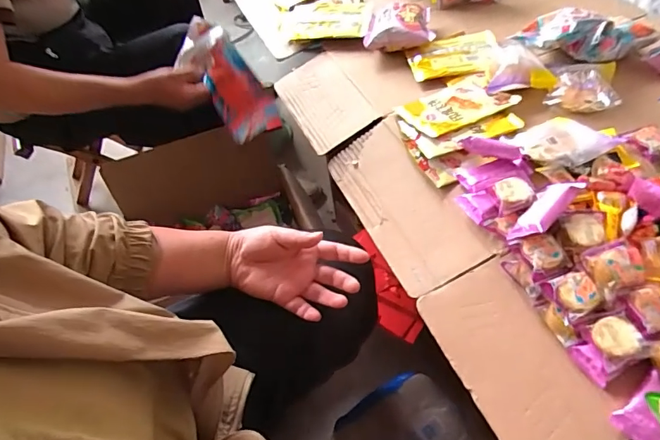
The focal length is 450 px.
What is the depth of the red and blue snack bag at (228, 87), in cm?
84.3
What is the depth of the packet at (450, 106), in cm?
67.6
